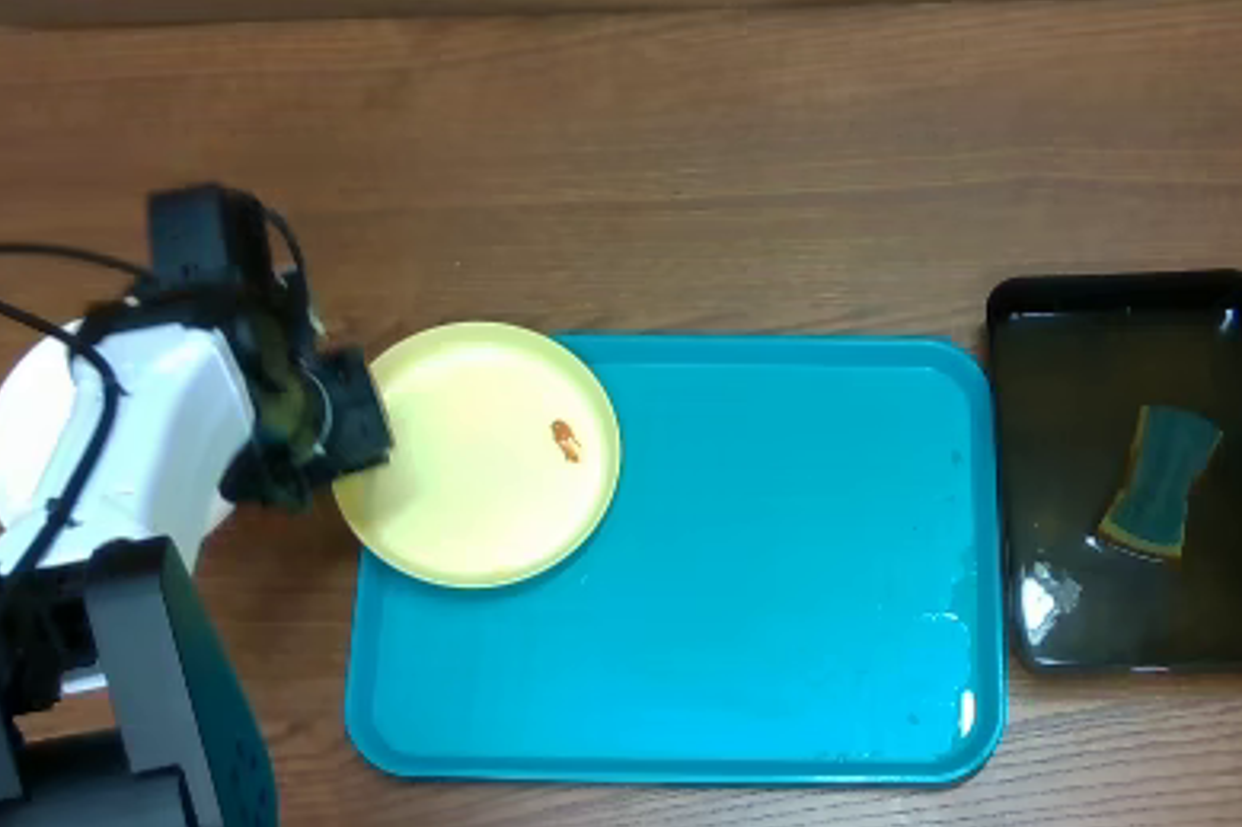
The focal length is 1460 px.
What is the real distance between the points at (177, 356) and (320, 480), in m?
0.233
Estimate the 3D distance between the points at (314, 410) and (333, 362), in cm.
5.7
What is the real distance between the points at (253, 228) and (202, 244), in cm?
3.9
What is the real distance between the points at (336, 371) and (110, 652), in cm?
38.6
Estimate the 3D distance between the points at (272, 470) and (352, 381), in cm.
6.8
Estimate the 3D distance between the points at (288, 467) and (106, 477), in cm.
28.1
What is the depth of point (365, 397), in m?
0.839
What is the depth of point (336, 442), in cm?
83.5
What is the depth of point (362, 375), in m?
0.841
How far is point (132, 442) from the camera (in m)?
0.562
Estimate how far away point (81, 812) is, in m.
0.487
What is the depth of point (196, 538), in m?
0.577
